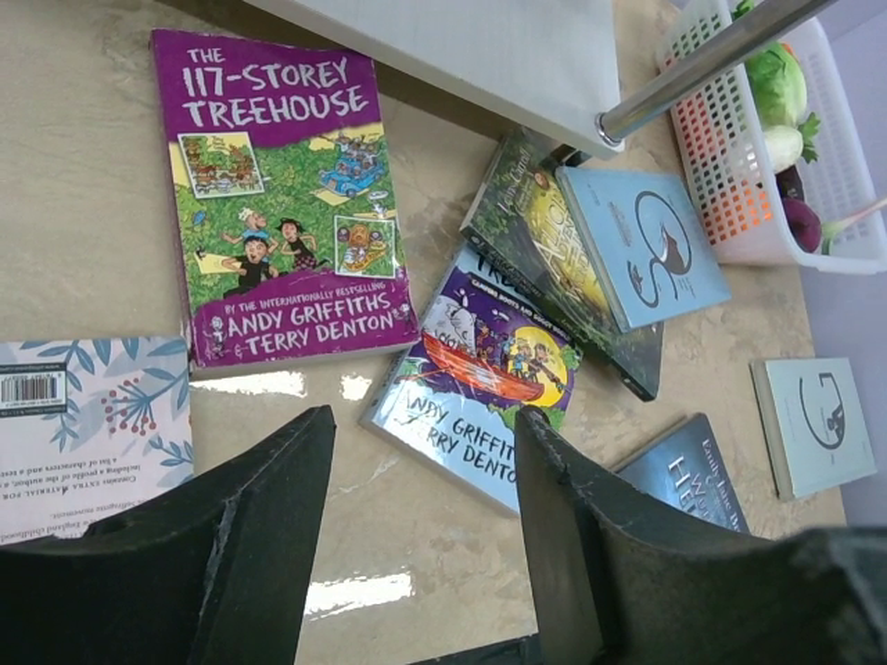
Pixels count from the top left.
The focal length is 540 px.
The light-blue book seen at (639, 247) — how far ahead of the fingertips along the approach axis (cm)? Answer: 29.9 cm
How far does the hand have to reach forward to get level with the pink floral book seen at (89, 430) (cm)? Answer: 4.9 cm
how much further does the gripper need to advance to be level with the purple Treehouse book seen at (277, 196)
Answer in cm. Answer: 19.1 cm
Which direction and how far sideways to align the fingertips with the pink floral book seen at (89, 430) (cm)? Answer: 15.4 cm to the left
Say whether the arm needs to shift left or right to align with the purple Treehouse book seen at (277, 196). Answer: left
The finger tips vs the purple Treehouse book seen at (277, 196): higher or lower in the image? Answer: lower
